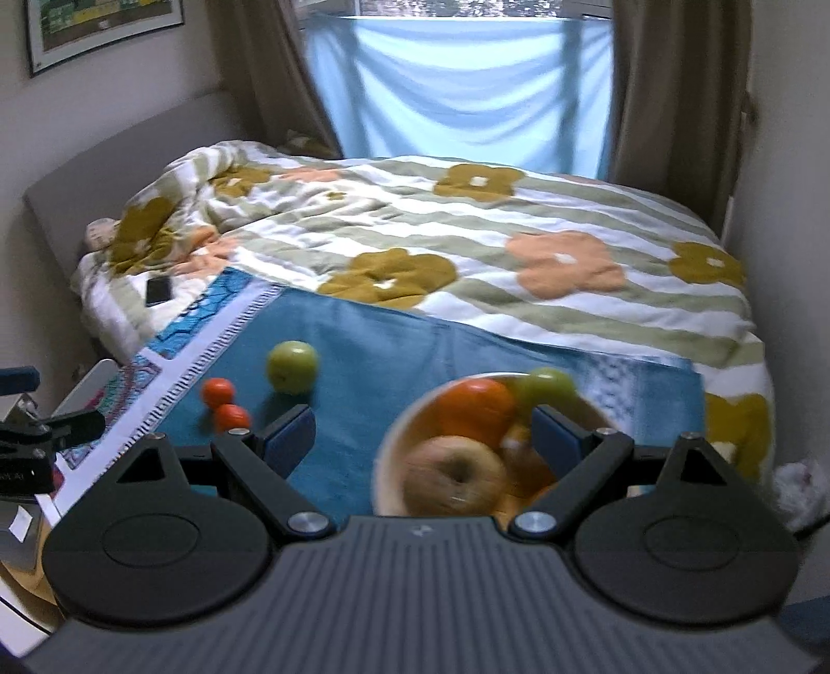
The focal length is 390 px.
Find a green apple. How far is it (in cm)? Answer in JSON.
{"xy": [291, 365], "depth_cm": 34.7}
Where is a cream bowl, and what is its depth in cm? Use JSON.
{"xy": [386, 451], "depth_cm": 28.3}
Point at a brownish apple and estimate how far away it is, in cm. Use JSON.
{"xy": [454, 474], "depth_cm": 23.3}
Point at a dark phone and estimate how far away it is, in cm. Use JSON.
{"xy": [158, 290], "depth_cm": 87.9}
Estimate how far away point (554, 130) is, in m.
1.348
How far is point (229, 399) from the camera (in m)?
0.351
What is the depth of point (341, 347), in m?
0.419
